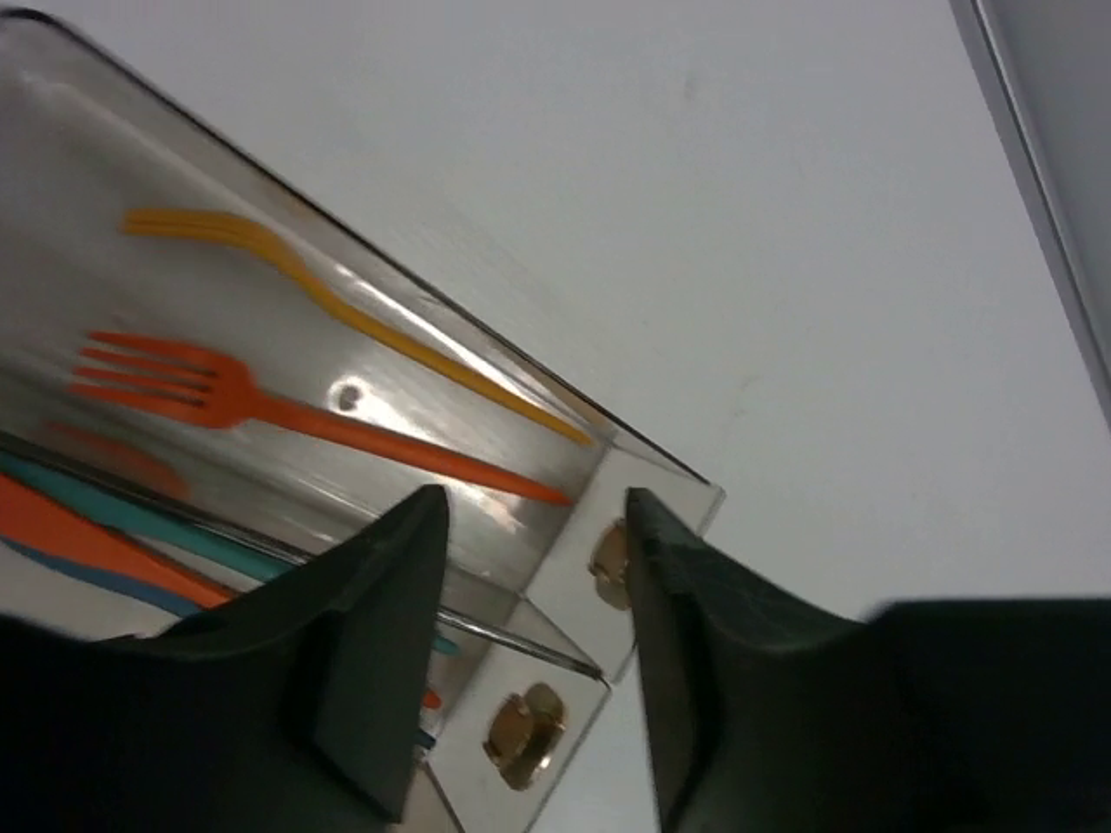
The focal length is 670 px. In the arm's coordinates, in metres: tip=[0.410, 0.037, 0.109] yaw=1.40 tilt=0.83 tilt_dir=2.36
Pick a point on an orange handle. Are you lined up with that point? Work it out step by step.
Orange handle: at (299, 417)
Spot straight below the gripper: (384, 412)
Offset right in the picture ≈ -0.029 m
Offset up in the picture ≈ 0.002 m
Picture right, in the arm's axes = (cos(yaw), sin(yaw)) = (cos(1.40), sin(1.40)) = (0.170, 0.985)
Picture up, in the arm's axes = (-sin(yaw), cos(yaw)) = (-0.985, 0.170)
Move = offset right · picture right + offset up · picture up = -0.029 · (0.170, 0.985) + 0.002 · (-0.985, 0.170) = (-0.007, -0.028) m
Goal = tip + move = (0.410, 0.037) + (-0.007, -0.028) = (0.403, 0.009) m
Length of the move = √((-0.007)² + (-0.028)²) = 0.029 m
Lined up (within 0.02 m)? 0.029 ≥ 0.02, so no
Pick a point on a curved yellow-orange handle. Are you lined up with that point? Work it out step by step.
Curved yellow-orange handle: at (214, 226)
Spot straight below the gripper: (384, 412)
Offset right in the picture ≈ -0.047 m
Offset up in the picture ≈ 0.062 m
Picture right, in the arm's axes = (cos(yaw), sin(yaw)) = (cos(1.40), sin(1.40)) = (0.170, 0.985)
Picture up, in the arm's axes = (-sin(yaw), cos(yaw)) = (-0.985, 0.170)
Move = offset right · picture right + offset up · picture up = -0.047 · (0.170, 0.985) + 0.062 · (-0.985, 0.170) = (-0.069, -0.036) m
Goal = tip + move = (0.410, 0.037) + (-0.069, -0.036) = (0.341, 0.001) m
Length of the move = √((-0.069)² + (-0.036)²) = 0.078 m
Lined up (within 0.02 m)? 0.078 ≥ 0.02, so no
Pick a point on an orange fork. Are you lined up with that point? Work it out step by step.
Orange fork: at (195, 386)
Spot straight below the gripper: (384, 412)
Offset right in the picture ≈ -0.057 m
Offset up in the picture ≈ 0.015 m
Picture right, in the arm's axes = (cos(yaw), sin(yaw)) = (cos(1.40), sin(1.40)) = (0.170, 0.985)
Picture up, in the arm's axes = (-sin(yaw), cos(yaw)) = (-0.985, 0.170)
Move = offset right · picture right + offset up · picture up = -0.057 · (0.170, 0.985) + 0.015 · (-0.985, 0.170) = (-0.024, -0.054) m
Goal = tip + move = (0.410, 0.037) + (-0.024, -0.054) = (0.386, -0.017) m
Length of the move = √((-0.024)² + (-0.054)²) = 0.059 m
Lined up (within 0.02 m)? 0.059 ≥ 0.02, so no
